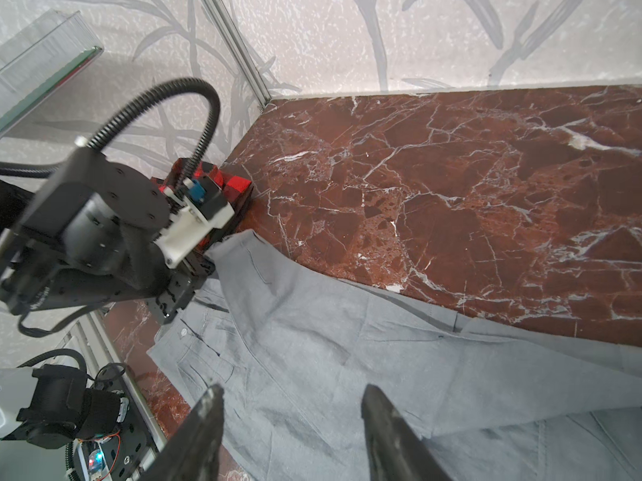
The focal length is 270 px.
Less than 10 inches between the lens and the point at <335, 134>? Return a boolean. false
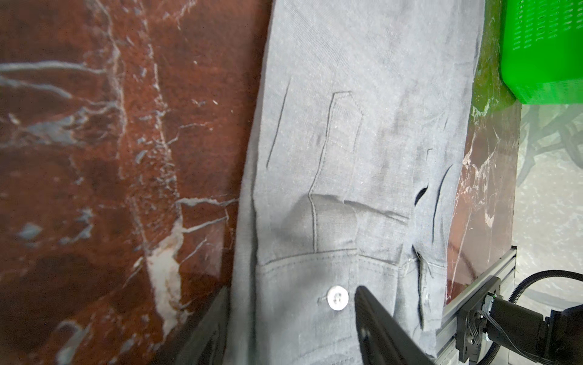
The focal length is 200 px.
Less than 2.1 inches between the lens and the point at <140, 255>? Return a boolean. false
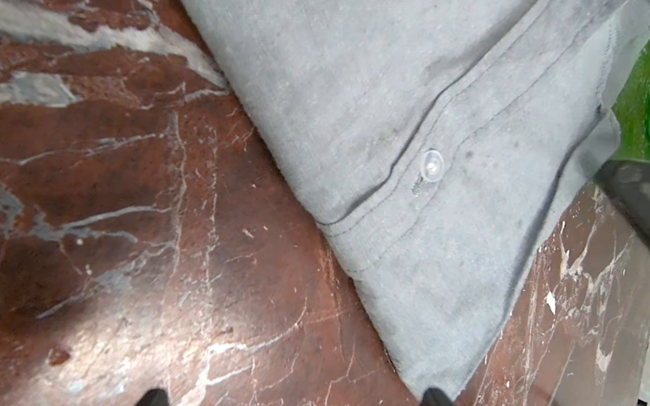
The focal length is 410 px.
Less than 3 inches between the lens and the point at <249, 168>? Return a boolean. false
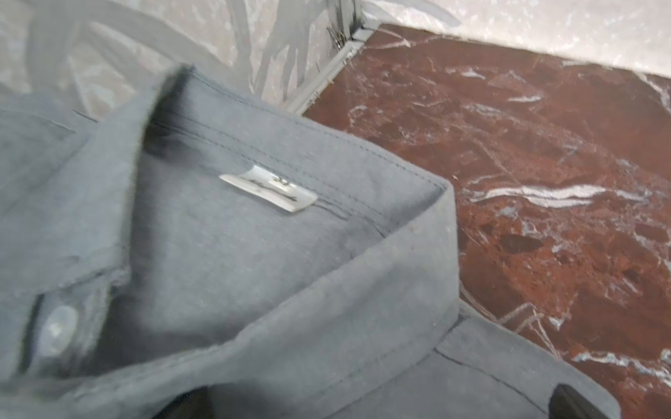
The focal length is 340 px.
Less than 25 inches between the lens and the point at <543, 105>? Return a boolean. true
